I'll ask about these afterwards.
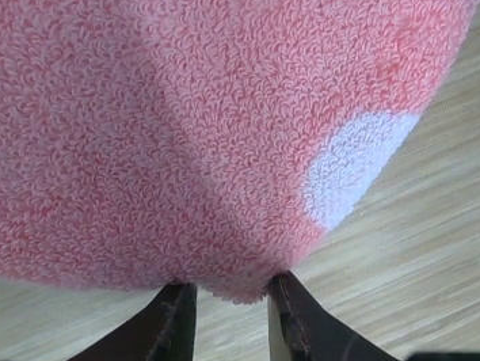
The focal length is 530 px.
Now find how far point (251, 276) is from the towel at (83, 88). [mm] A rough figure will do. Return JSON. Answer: {"result_mm": 61}
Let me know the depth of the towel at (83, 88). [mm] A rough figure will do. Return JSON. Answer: {"result_mm": 95}
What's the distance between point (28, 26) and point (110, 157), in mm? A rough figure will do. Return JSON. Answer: {"result_mm": 27}
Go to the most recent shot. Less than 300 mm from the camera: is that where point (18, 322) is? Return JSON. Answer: {"result": true}
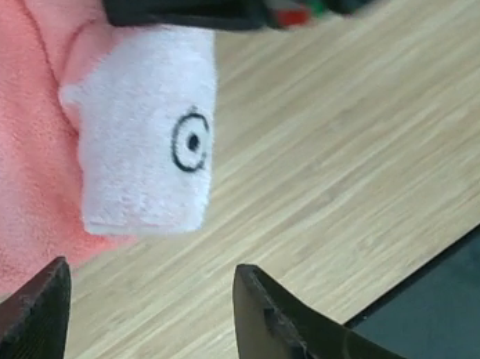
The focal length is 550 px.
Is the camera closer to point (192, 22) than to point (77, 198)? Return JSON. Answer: {"result": true}
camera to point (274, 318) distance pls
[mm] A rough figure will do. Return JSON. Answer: {"result_mm": 104}
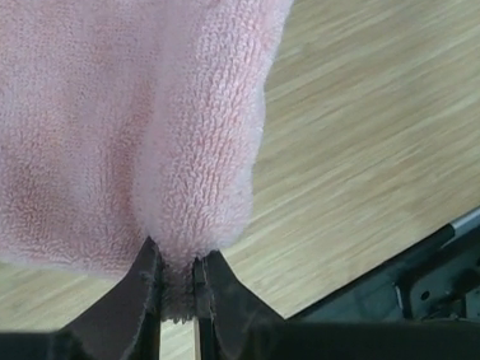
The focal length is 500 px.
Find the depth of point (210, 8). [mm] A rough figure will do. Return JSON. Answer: {"result_mm": 135}
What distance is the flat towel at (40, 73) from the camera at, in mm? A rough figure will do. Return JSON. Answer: {"result_mm": 149}
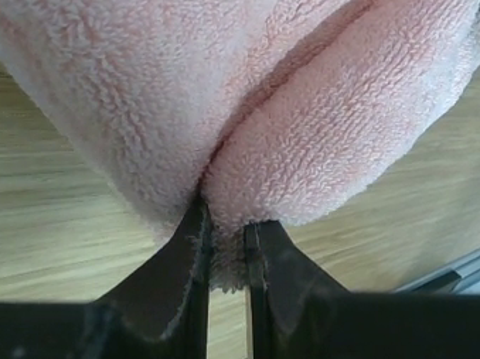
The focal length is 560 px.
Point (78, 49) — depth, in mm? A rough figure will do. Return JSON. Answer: {"result_mm": 106}
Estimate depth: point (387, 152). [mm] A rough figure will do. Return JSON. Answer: {"result_mm": 155}
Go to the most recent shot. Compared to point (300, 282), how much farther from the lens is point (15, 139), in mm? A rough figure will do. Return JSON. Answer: {"result_mm": 29}
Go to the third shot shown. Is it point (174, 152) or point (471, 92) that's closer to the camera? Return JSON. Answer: {"result": "point (174, 152)"}
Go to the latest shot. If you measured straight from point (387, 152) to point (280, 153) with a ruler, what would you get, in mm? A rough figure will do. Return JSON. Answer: {"result_mm": 36}
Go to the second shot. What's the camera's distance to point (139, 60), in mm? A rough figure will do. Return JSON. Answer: {"result_mm": 180}
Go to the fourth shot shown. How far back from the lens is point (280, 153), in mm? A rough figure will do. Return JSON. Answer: {"result_mm": 138}
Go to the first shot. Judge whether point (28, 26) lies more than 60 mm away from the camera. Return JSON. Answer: {"result": true}
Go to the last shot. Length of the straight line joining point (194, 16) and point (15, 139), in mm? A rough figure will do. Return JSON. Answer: {"result_mm": 47}
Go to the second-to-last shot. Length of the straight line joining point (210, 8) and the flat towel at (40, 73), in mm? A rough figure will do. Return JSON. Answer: {"result_mm": 57}
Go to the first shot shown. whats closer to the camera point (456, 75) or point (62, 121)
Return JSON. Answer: {"result": "point (62, 121)"}
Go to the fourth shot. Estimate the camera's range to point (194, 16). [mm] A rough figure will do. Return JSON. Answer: {"result_mm": 120}
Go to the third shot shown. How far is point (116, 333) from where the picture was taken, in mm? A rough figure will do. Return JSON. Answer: {"result_mm": 78}
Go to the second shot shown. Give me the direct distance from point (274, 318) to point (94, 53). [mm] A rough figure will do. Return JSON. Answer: {"result_mm": 122}
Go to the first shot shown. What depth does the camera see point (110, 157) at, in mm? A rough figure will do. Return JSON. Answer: {"result_mm": 102}
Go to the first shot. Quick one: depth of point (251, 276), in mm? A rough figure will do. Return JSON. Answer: {"result_mm": 130}
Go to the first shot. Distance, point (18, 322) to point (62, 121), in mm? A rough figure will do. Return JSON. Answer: {"result_mm": 73}
